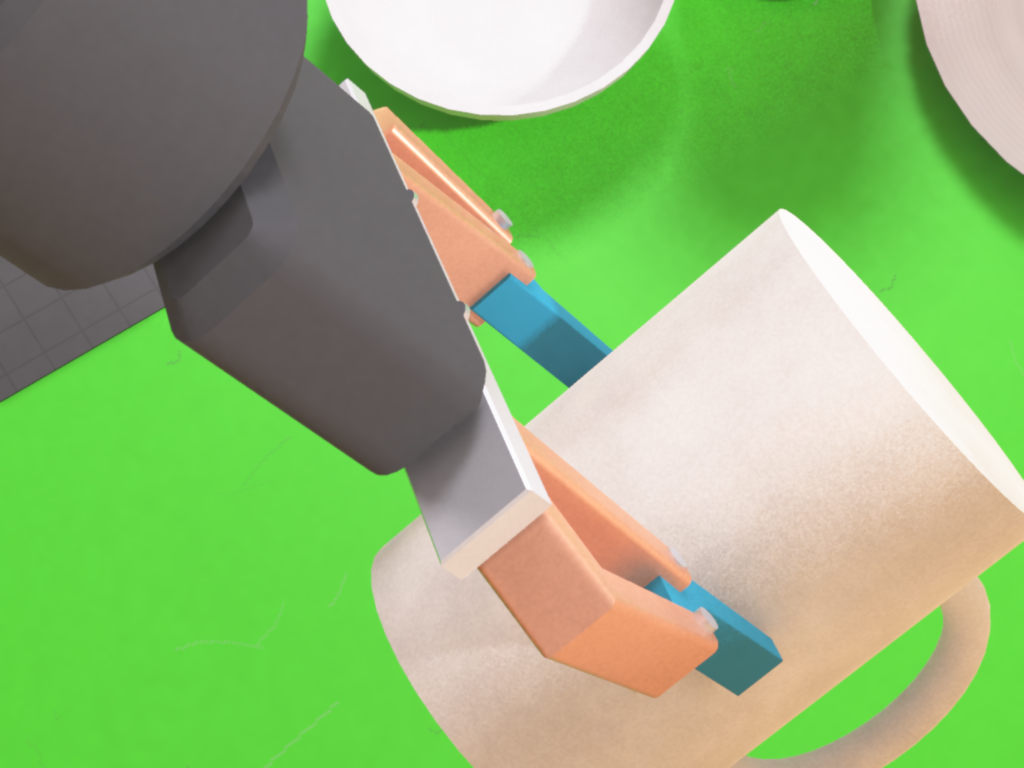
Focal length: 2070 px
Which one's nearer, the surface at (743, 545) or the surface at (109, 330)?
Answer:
surface at (743, 545)
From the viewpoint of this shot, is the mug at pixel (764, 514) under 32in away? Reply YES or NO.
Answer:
YES
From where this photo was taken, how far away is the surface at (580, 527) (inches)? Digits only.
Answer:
13.3
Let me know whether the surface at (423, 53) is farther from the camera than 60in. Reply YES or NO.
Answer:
NO
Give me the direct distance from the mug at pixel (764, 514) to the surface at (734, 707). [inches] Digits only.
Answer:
1.6
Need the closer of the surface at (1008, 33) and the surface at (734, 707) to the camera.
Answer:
surface at (734, 707)
